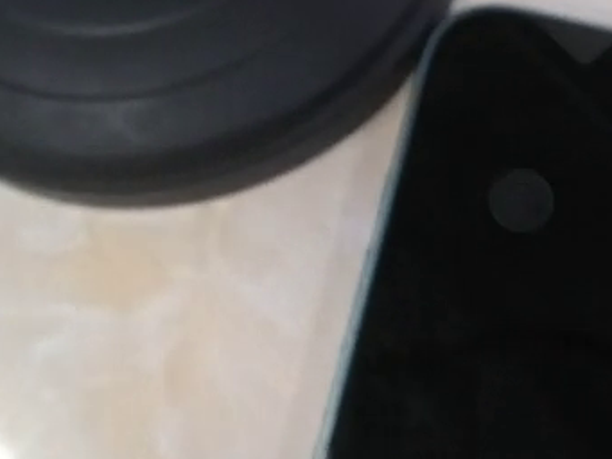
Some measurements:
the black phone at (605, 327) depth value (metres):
0.126
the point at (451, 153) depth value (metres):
0.134
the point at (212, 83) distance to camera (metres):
0.131
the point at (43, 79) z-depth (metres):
0.133
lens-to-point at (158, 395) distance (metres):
0.137
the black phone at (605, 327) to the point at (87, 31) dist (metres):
0.087
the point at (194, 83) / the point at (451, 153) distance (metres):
0.039
